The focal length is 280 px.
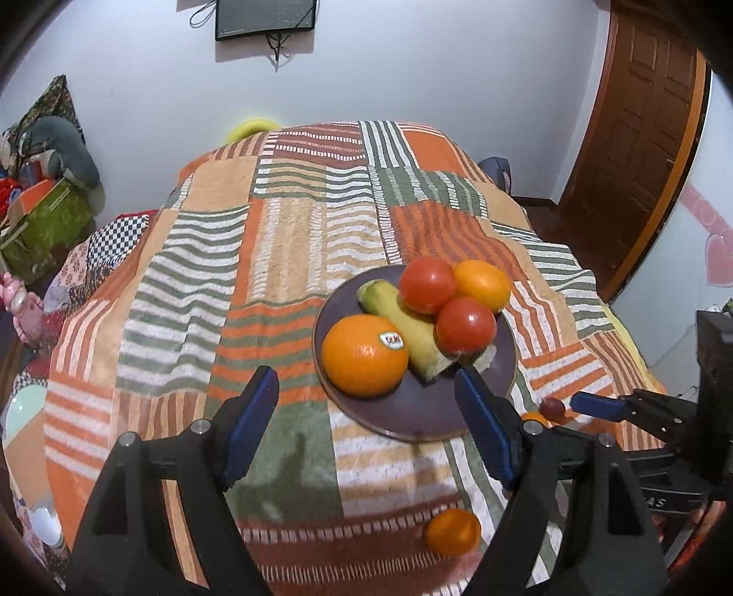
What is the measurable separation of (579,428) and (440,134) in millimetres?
703

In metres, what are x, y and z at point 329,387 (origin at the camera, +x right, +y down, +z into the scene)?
(-0.031, 0.073, 0.214)

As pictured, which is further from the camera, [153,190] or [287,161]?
[153,190]

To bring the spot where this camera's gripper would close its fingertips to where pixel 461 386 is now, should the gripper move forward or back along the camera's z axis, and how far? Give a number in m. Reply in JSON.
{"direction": "back", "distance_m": 0.028}

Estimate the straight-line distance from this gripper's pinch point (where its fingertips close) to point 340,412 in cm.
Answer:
10.0

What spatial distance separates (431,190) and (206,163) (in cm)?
40.5

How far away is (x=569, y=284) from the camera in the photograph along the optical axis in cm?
32.7

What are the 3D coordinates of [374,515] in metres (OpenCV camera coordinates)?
(0.005, 0.152, 0.151)

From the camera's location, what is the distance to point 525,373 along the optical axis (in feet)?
0.778

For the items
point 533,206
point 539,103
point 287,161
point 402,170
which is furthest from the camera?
point 533,206

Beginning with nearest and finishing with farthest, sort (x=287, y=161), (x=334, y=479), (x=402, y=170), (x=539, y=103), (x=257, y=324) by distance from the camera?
(x=334, y=479)
(x=257, y=324)
(x=287, y=161)
(x=402, y=170)
(x=539, y=103)

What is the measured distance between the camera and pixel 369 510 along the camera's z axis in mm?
153

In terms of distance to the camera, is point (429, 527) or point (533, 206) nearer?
point (429, 527)

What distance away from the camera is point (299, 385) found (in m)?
0.224

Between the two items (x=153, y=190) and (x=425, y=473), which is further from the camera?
(x=153, y=190)

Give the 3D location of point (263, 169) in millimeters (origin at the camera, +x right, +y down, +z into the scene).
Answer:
(-175, -210, 415)

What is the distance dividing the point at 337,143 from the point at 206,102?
0.880m

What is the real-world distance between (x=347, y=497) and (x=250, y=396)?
13.1cm

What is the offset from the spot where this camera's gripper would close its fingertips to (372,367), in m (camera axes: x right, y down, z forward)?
(0.003, 0.016, 0.062)

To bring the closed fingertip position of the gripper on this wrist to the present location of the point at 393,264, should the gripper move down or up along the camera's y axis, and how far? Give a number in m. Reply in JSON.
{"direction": "up", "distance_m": 0.070}

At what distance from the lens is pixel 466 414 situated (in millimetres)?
95

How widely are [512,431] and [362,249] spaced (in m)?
0.299

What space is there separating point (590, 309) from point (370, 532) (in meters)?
0.393

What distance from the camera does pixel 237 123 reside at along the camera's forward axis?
97.0 cm

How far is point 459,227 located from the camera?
1.392 feet

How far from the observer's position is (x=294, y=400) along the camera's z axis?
0.216 metres

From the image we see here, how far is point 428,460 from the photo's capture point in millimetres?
182
